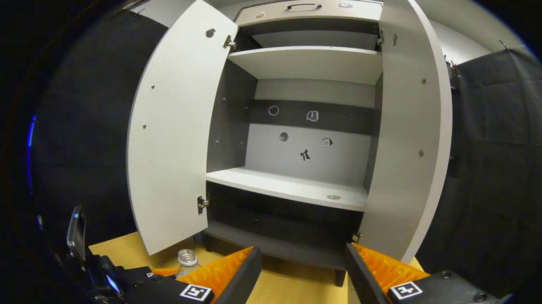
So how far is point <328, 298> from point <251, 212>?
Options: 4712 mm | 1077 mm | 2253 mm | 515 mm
515 mm

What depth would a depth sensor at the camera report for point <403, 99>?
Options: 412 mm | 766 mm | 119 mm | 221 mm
221 mm

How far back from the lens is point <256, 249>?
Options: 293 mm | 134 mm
134 mm

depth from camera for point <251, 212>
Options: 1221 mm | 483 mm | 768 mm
768 mm

